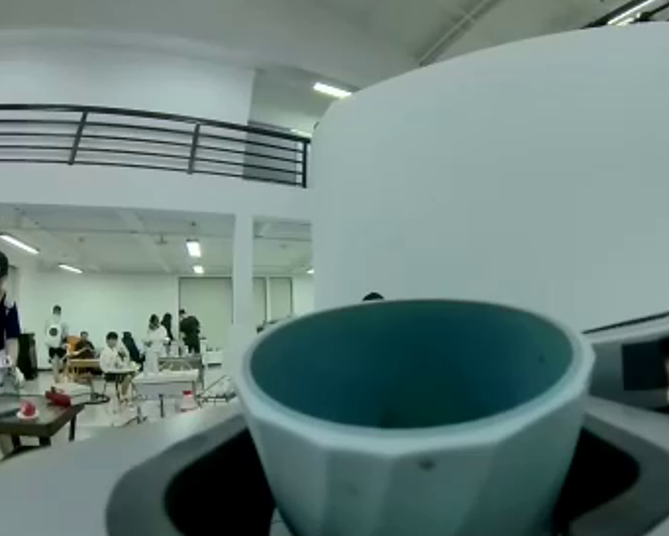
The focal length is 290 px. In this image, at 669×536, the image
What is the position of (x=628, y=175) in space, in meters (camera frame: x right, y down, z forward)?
(1.125, -0.363, 0.767)

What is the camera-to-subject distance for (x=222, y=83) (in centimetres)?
394.9

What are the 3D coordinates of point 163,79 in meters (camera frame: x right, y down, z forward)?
(-2.488, -2.530, 3.603)

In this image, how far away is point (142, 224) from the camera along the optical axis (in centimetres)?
381.2

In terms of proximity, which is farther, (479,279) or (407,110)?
(407,110)

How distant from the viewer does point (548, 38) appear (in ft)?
3.28

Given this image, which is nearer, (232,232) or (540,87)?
(540,87)

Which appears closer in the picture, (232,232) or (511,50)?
(511,50)

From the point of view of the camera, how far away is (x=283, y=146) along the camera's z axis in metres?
4.15

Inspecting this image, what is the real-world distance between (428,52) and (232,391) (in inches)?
252.65

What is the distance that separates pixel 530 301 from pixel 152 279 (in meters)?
6.96

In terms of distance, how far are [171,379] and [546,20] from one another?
792.1cm

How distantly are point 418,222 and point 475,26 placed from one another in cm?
492.5

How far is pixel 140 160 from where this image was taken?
3384 mm

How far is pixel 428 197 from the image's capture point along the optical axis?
1.84 metres

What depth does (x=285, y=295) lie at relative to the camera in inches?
297.08

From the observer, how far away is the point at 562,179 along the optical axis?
103.3 centimetres
